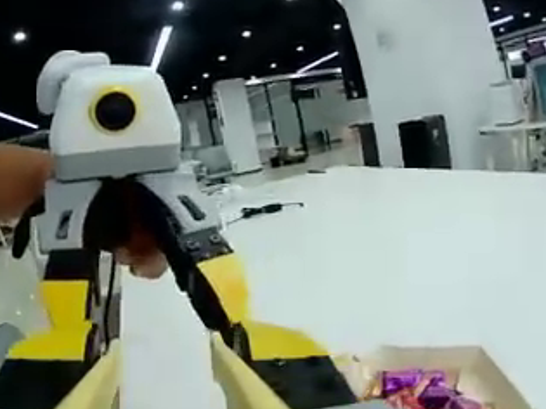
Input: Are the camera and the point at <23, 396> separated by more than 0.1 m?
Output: No.
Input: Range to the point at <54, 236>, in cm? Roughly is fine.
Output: 15 cm.
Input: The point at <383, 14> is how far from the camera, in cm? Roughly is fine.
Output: 291 cm.
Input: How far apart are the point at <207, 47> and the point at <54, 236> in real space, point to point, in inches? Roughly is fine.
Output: 208 in.
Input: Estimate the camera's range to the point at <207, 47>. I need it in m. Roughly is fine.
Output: 4.87 m.
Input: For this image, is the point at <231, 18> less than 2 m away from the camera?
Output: No.
